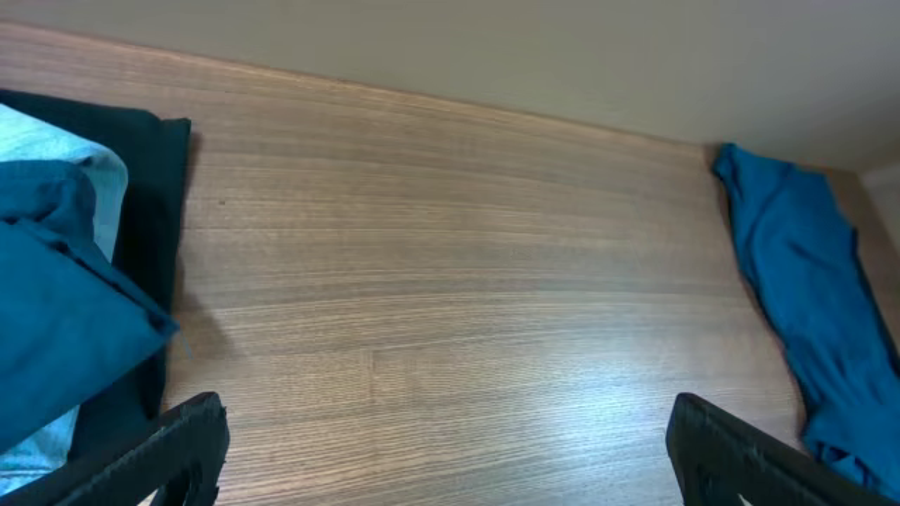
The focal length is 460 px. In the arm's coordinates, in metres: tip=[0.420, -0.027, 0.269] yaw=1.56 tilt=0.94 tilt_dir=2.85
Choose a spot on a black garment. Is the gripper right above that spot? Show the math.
Black garment: at (148, 139)
Spot straight below the gripper: (309, 449)
Gap right in the picture ≈ -0.157 m
Gap up in the picture ≈ 0.221 m
Picture right, in the arm's axes = (cos(yaw), sin(yaw)) = (cos(1.56), sin(1.56)) = (0.011, 1.000)
Picture up, in the arm's axes = (-sin(yaw), cos(yaw)) = (-1.000, 0.011)
Move = gap right × picture right + gap up × picture up = -0.157 × (0.011, 1.000) + 0.221 × (-1.000, 0.011) = (-0.223, -0.155) m
New position = tip + move = (0.420, -0.027) + (-0.223, -0.155) = (0.197, -0.182) m
Length of the move = √((-0.223)² + (-0.155)²) = 0.272 m
Lined up (within 0.02 m)? 0.272 ≥ 0.02, so no
